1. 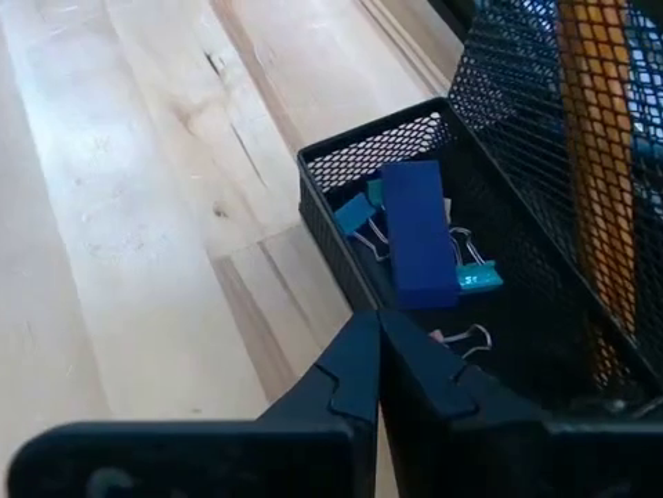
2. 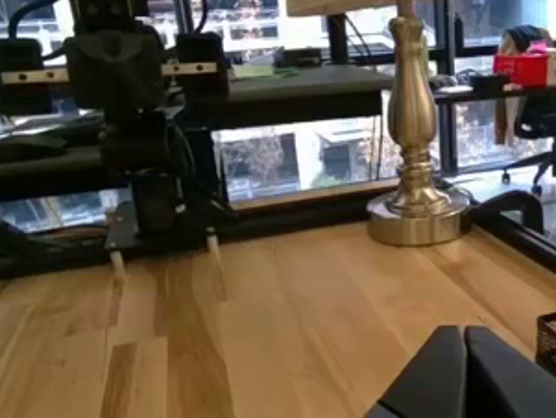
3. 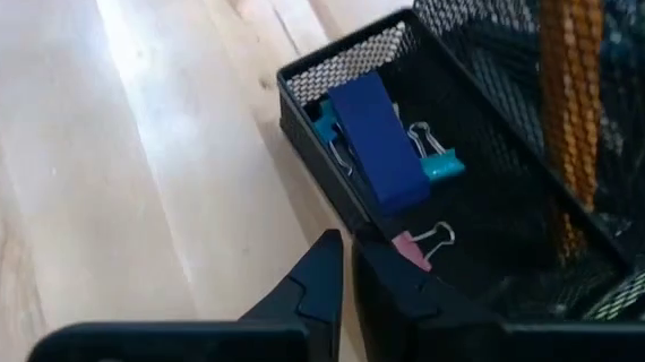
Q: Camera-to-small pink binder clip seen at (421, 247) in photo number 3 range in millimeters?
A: 121
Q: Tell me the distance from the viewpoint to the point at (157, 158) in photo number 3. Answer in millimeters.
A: 139
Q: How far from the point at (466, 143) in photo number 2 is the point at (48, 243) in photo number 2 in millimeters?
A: 3257
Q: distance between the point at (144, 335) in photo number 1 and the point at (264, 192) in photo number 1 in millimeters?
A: 65
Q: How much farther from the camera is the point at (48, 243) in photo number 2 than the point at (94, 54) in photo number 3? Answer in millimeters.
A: 601
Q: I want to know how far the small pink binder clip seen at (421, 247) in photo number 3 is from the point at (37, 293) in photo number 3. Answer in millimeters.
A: 129
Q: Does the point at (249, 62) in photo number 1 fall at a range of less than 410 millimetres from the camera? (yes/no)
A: Yes.
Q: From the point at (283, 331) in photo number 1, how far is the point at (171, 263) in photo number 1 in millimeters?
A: 46
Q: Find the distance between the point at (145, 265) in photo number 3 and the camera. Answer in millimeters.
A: 127
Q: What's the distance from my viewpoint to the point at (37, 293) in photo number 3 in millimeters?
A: 121
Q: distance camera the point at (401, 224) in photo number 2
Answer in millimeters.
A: 667
